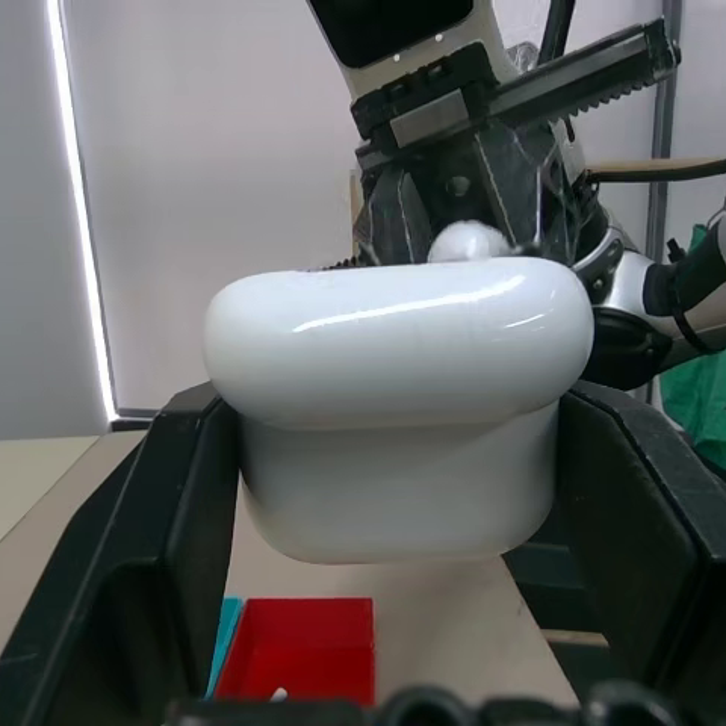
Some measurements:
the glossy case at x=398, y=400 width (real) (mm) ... 47
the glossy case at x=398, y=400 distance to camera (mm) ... 78
